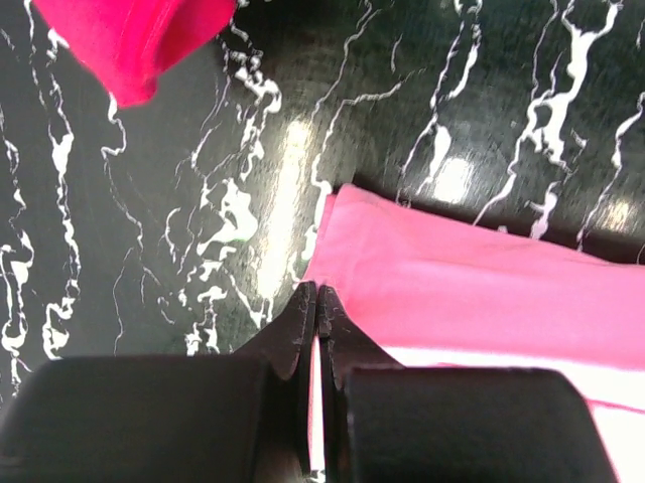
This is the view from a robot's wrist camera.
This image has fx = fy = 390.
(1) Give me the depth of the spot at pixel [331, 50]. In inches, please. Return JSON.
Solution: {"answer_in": 8.3}
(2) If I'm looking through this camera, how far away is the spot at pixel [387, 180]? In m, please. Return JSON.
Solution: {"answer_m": 0.231}
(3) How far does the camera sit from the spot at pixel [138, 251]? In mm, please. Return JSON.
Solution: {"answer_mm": 276}
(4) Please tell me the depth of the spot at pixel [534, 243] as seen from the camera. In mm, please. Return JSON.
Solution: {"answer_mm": 227}
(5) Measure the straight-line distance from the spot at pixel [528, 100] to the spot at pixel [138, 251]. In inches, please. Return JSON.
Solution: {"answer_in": 10.3}
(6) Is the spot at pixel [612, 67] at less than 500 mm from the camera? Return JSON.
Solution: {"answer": true}
